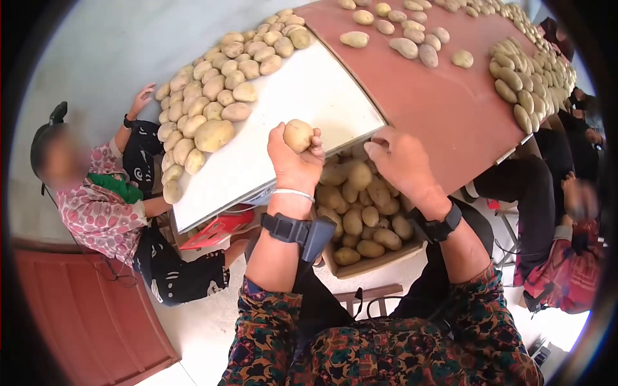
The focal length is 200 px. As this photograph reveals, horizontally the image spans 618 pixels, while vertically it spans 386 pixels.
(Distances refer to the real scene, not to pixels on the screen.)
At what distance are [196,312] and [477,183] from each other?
1.434 m

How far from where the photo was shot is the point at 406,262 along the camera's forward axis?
68.7 centimetres

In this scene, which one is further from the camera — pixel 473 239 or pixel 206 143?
pixel 206 143

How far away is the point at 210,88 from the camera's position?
44.7 centimetres

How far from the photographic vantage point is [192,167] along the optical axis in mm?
428

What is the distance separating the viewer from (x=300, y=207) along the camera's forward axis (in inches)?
11.06

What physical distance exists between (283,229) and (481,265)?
0.990 feet

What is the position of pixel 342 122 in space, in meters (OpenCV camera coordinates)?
(0.071, -0.154, 0.395)

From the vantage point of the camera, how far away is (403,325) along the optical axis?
24.3 centimetres

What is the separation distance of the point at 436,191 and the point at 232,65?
0.569 m

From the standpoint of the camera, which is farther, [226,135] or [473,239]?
[226,135]

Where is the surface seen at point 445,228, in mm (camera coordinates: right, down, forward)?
(182, 44, 216)

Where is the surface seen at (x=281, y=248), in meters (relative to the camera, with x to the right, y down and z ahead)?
(-0.040, 0.075, 0.273)

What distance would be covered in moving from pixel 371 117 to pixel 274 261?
334mm

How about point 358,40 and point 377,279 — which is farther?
point 377,279

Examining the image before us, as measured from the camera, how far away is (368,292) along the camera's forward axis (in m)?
0.674

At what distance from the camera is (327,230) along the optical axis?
27.0cm

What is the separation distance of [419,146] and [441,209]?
0.314 feet

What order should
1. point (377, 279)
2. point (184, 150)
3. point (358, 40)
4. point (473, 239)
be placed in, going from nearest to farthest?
point (473, 239)
point (358, 40)
point (184, 150)
point (377, 279)

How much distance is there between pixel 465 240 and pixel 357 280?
22.77 inches

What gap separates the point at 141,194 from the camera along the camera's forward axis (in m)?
0.614

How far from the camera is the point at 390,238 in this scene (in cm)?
51.0

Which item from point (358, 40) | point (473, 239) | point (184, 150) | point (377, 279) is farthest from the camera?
point (377, 279)
